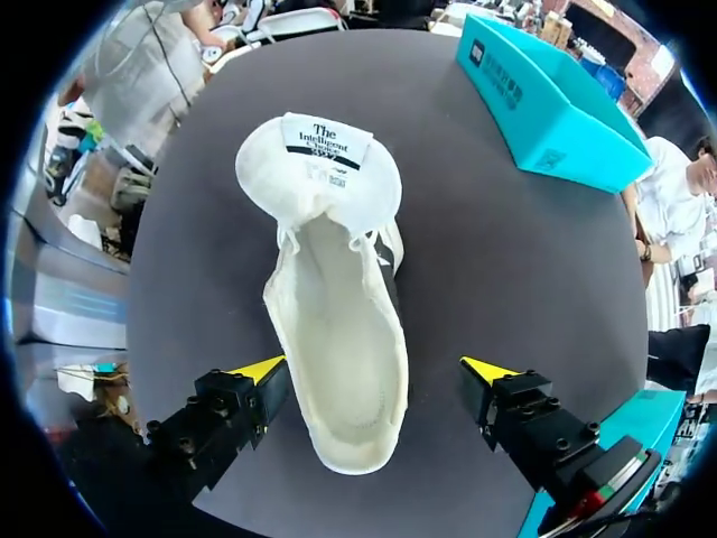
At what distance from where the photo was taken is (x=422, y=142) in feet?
0.917

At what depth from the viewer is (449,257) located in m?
0.243

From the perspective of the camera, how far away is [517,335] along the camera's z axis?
0.223 meters

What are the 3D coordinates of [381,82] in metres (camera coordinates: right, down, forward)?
(0.013, -0.344, 0.317)

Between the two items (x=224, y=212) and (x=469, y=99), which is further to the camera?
(x=469, y=99)

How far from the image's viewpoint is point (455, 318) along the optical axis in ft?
0.751

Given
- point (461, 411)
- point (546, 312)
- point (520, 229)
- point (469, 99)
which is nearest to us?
point (461, 411)

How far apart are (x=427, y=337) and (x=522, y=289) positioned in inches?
5.04

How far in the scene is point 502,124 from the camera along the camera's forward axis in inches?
10.97

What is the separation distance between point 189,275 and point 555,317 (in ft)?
1.533

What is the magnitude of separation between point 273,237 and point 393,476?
303mm

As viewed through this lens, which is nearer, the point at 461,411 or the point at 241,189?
the point at 461,411

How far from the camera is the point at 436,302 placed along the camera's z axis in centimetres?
23.3

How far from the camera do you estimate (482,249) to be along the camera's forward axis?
0.246 m

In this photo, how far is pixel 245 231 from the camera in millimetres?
251

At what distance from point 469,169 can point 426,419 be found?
0.302m

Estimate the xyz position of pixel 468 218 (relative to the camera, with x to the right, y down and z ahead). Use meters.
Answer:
(0.110, -0.067, 0.254)

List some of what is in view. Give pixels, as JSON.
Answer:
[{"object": "white shoe", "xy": [337, 325]}]
